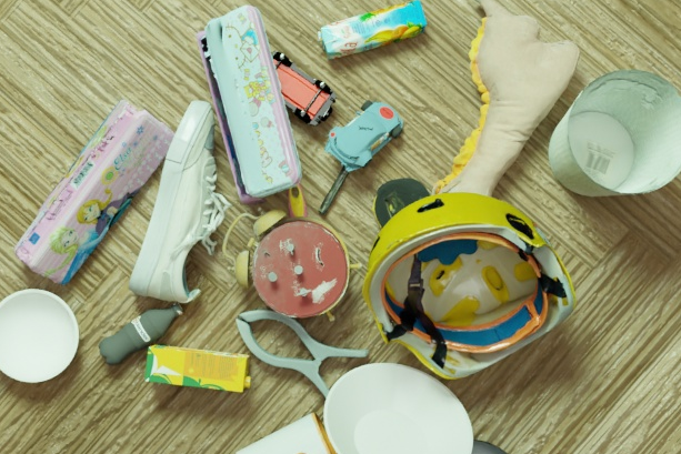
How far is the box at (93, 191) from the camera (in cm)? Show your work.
Opposite edges: (151, 114), (34, 272)
Actual size ≈ 23.6 cm
Size in the image = sqrt((151 - 34)^2 + (272 - 114)^2) = 197 px
Focal length ≈ 1020 px
Depth = focal length * actual size / size in the image = 1020 * 23.6 / 197 = 122.2 cm
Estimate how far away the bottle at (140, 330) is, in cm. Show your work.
Opposite edges: (103, 358), (181, 306)
Actual size ≈ 11.2 cm
Size in the image = sqrt((181 - 103)^2 + (358 - 306)^2) = 94 px
Depth = focal length * actual size / size in the image = 1020 * 11.2 / 94 = 121.5 cm
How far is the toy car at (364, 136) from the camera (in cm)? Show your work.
Opposite edges: (335, 158), (392, 107)
Actual size ≈ 9.1 cm
Size in the image = sqrt((392 - 335)^2 + (158 - 107)^2) = 76 px
Depth = focal length * actual size / size in the image = 1020 * 9.1 / 76 = 122.1 cm
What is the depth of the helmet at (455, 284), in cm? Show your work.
Opposite edges: (378, 329), (538, 230)
Actual size ≈ 21.1 cm
Size in the image = sqrt((538 - 378)^2 + (329 - 230)^2) = 188 px
Depth = focal length * actual size / size in the image = 1020 * 21.1 / 188 = 114.5 cm
